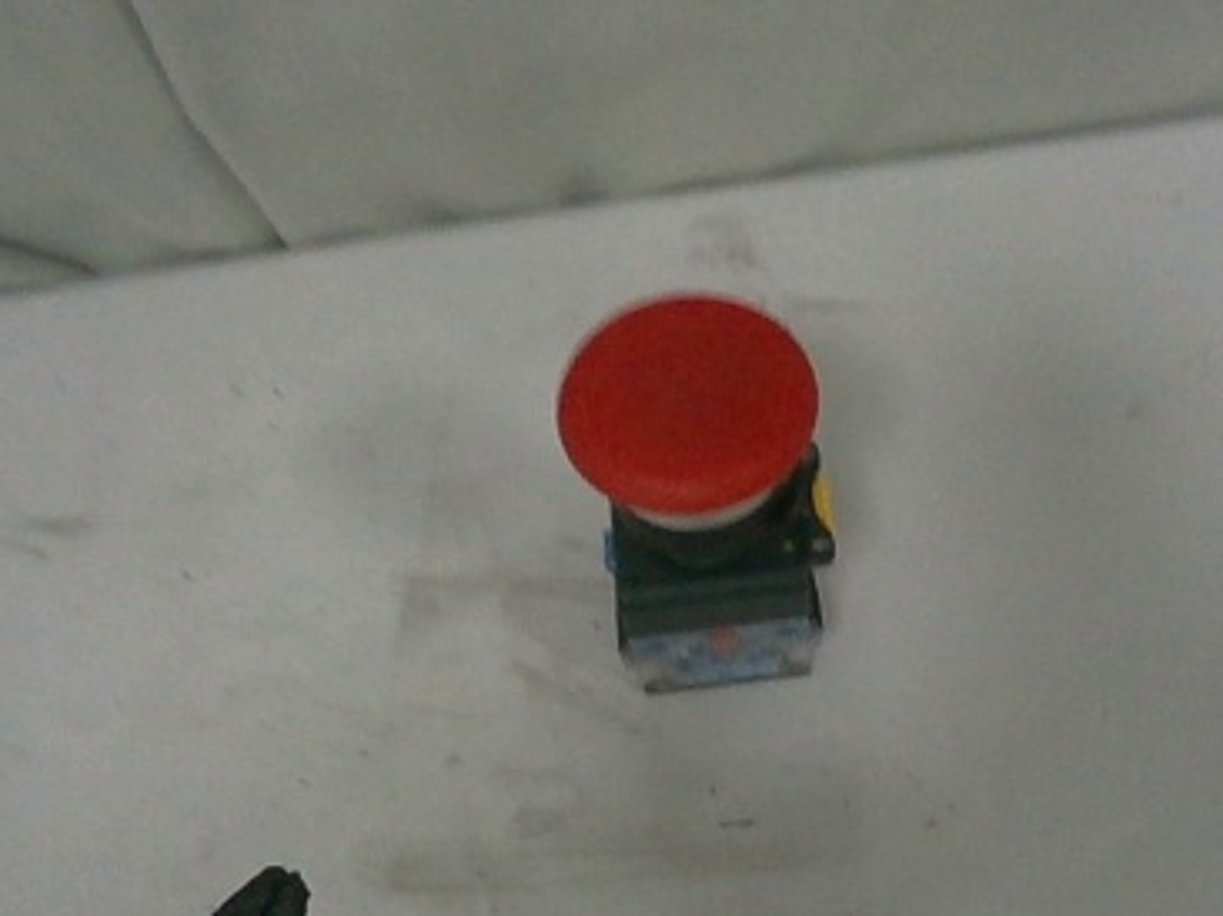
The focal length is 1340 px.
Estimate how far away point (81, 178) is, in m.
0.267
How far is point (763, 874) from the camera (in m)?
0.230
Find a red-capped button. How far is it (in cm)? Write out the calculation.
Location: (683, 409)
Endpoints: (559, 406), (817, 406)
Span in pixels = 817 - 559 = 258 px
Actual span ≈ 3.6 cm
Distance from the camera = focal length × actual span / span in pixels = 1340 × 3.6 / 258 = 18.7 cm
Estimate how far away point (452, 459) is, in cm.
27.5
